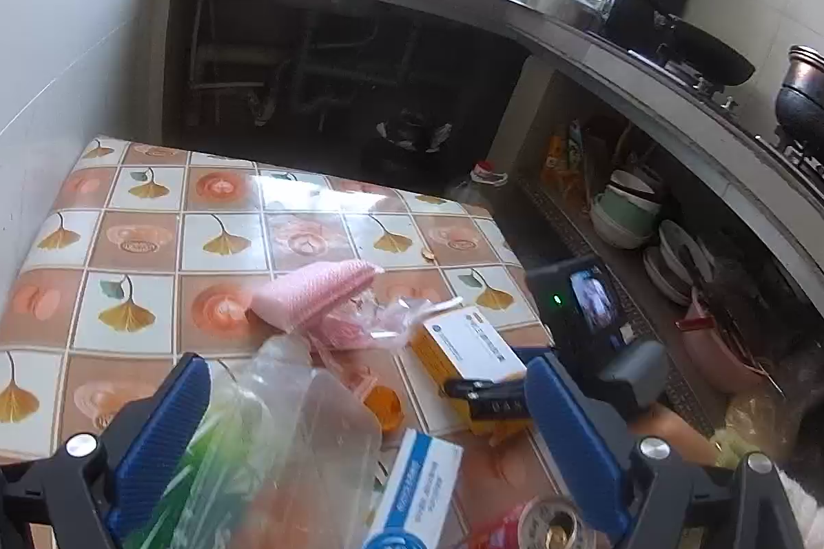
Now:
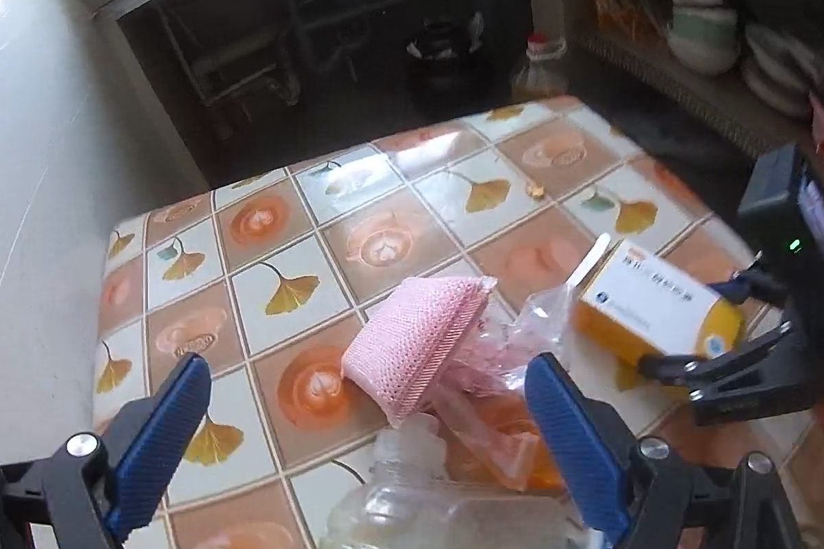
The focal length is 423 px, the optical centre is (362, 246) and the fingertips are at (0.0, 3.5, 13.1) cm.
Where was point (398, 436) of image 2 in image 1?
[285, 340]
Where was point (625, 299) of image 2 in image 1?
[453, 336]
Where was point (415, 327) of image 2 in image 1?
[318, 278]
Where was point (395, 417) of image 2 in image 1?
[289, 323]
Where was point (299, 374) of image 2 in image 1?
[213, 296]
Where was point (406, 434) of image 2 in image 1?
[287, 342]
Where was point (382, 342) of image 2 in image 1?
[289, 283]
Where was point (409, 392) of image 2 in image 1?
[303, 311]
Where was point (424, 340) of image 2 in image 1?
[323, 286]
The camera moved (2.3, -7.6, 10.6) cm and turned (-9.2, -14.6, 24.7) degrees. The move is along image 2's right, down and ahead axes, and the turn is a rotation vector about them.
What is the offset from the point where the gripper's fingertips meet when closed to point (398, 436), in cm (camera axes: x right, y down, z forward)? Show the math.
Same point in image 1: (285, 340)
Lens distortion: small
Corrected for the turn = (285, 340) rotated by (9.2, 14.6, -24.7) degrees = (422, 272)
Parallax in y = 272 - 436 = -164 px
Pixels from centre = 272 - 246 = 26 px
Depth = (focal length × move down - pixels from centre × move ahead) / parallax = (423 × (-7.6) - 26 × 10.6) / (-164) = (-3214.8 - 275.6) / (-164) = -3490.4 / (-164) = 21.3 cm
Right of the camera ≈ 2.0 cm
Down from the camera ≈ 10.3 cm
From the fingertips = (right, down, depth) - fingertips = (2.0, 10.3, 21.3) - (0.0, 3.5, 13.1) = (2.0, 6.8, 8.2) cm
Between the fingers? no
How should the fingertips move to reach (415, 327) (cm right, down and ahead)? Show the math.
Same point in image 1: (318, 278)
Lens distortion: small
Corrected for the turn = (318, 278) rotated by (9.2, 14.6, -24.7) degrees = (426, 204)
Parallax in y = 204 - 327 = -123 px
Pixels from centre = 204 - 246 = -42 px
Depth = (focal length × move down - pixels from centre × move ahead) / parallax = (423 × (-7.6) - (-42) × 10.6) / (-123) = (-3214.8 - (-445.2)) / (-123) = -2769.6 / (-123) = 22.5 cm
Right of the camera = (x - centre x) × depth / focal length = (415 - 362) × 22.5 / 423 = 2.8 cm
Down from the camera = (y - centre y) × depth / focal length = (327 - 246) × 22.5 / 423 = 4.3 cm
From the fingertips = (right, down, depth) - fingertips = (2.8, 4.3, 22.5) - (0.0, 3.5, 13.1) = (2.8, 0.8, 9.4) cm
Between the fingers? no
